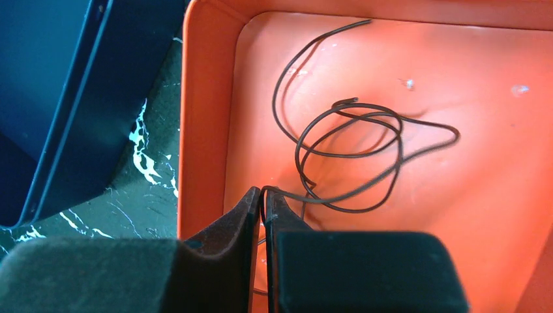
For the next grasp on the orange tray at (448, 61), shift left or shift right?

right

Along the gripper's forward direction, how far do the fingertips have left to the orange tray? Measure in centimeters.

4.5 cm

